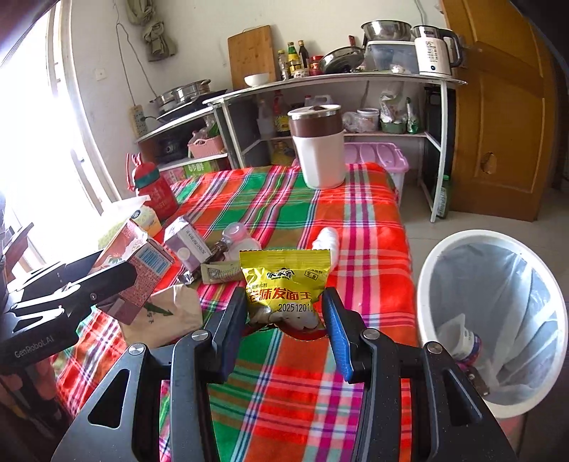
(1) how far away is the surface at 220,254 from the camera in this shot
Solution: 10.6 in
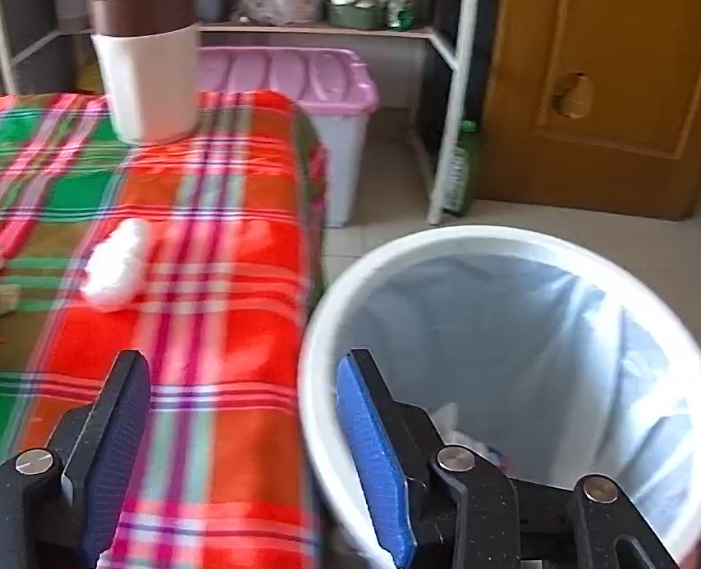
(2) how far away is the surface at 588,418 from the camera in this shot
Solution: 12.7 in
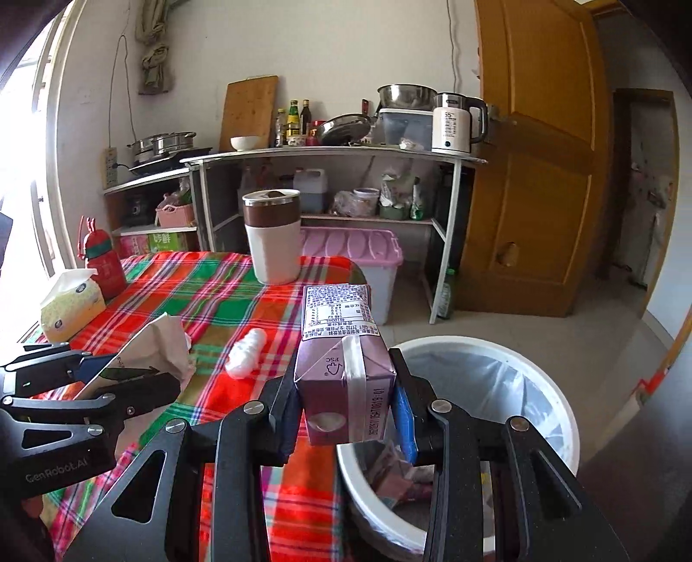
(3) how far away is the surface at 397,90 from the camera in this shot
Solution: 34.1 in
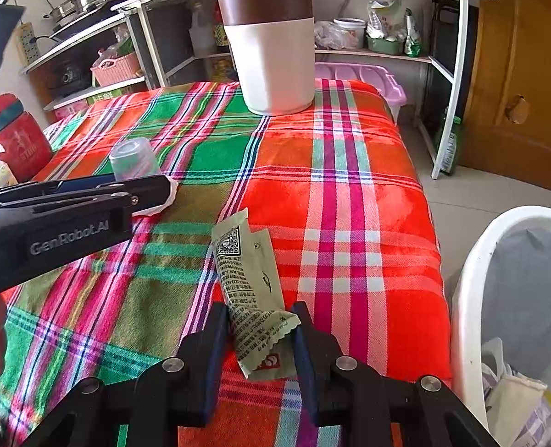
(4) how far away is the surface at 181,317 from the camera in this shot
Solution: 5.0 in
